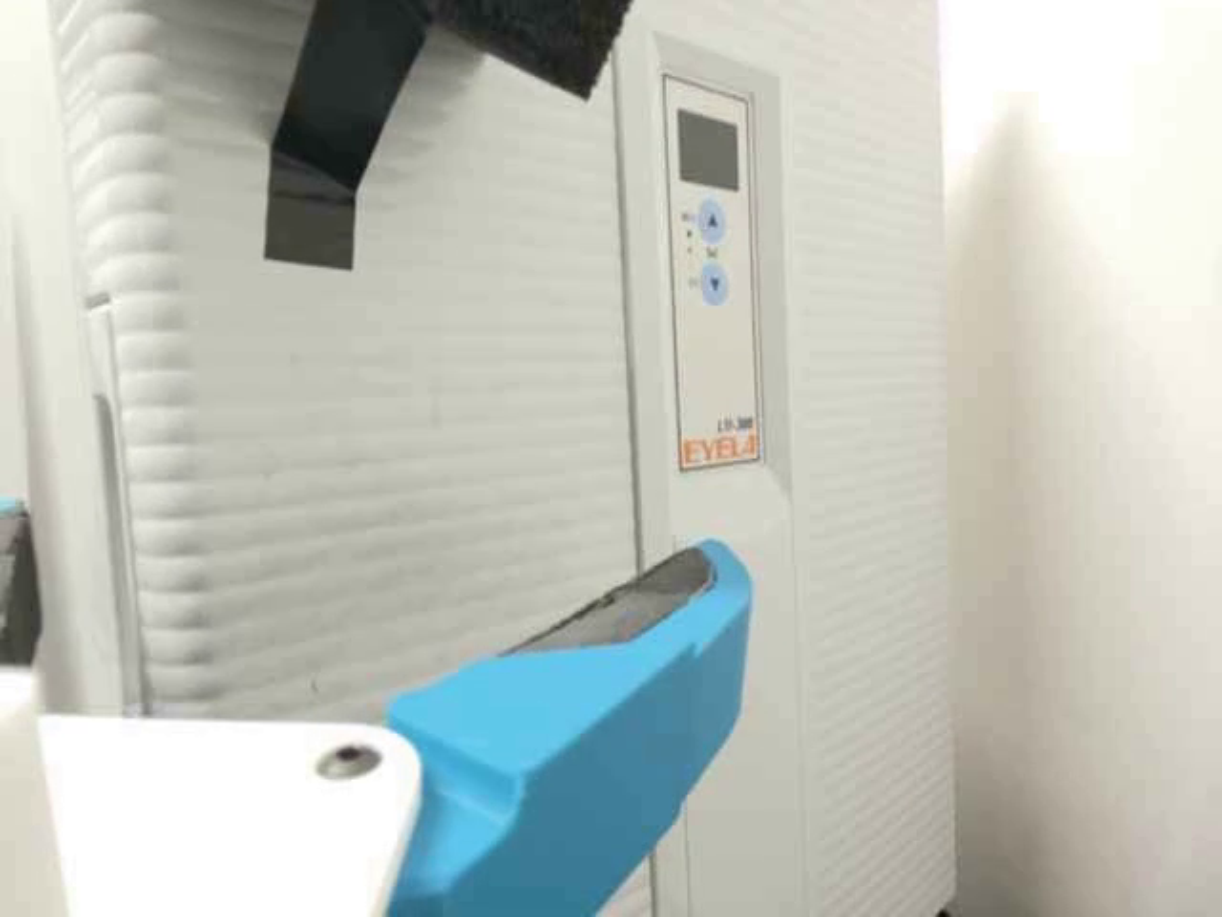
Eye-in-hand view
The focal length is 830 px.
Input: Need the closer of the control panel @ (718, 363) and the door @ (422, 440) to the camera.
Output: the door
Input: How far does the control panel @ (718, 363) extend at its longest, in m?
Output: ~0.104 metres
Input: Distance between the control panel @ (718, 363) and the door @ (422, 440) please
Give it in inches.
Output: ~3.7 inches
